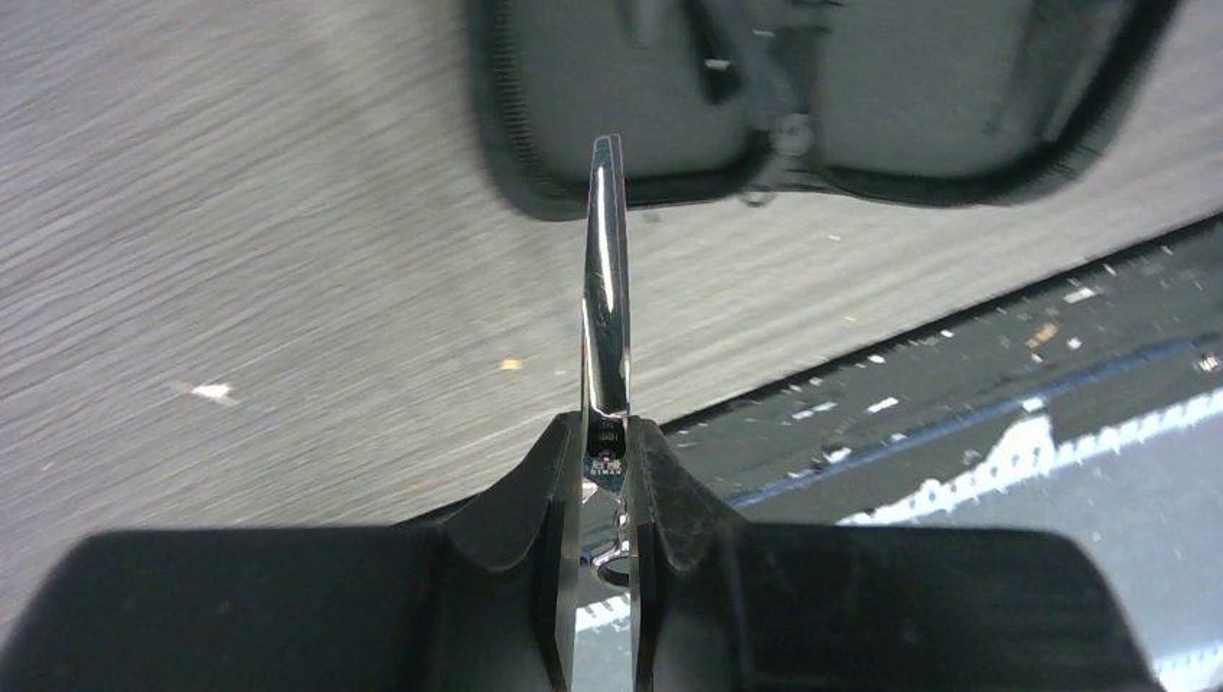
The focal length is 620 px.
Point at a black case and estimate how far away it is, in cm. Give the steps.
Pixel: (961, 100)
Edge pixels: (475, 110), (1128, 110)
Span in the image = 1128 - 475 = 653 px
Physical span ≈ 19.8 cm
Distance from the camera = focal length × physical span / span in the image = 620 × 19.8 / 653 = 18.8 cm
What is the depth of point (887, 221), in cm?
22.9
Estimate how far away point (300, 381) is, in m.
0.236
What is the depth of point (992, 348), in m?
0.275
